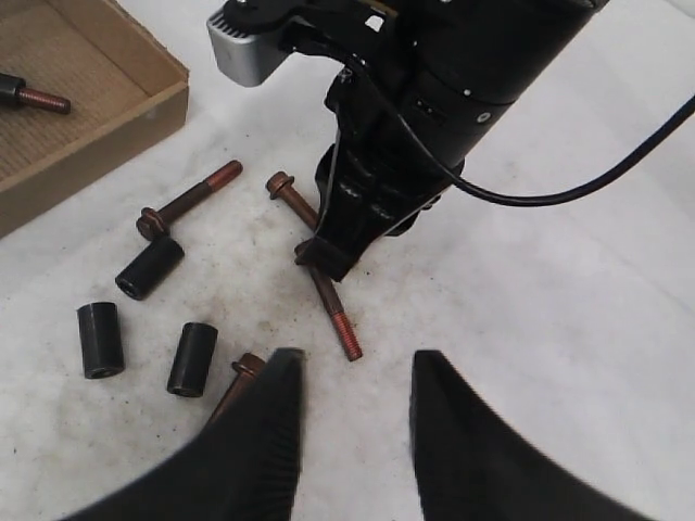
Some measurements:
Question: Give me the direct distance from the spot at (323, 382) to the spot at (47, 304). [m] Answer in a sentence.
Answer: The vector from the spot at (323, 382) to the spot at (47, 304) has a length of 0.15 m.

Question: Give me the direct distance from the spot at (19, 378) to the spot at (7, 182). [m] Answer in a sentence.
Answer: The vector from the spot at (19, 378) to the spot at (7, 182) has a length of 0.09 m.

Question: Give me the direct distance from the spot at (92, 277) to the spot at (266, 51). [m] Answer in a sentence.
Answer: The vector from the spot at (92, 277) to the spot at (266, 51) has a length of 0.15 m.

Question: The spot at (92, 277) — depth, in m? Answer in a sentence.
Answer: The spot at (92, 277) is at a depth of 0.29 m.

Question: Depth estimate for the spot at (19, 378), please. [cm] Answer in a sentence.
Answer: Seen from the camera, the spot at (19, 378) lies at a depth of 25 cm.

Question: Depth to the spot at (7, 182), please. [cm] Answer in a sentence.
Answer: In this image, the depth of the spot at (7, 182) is roughly 26 cm.

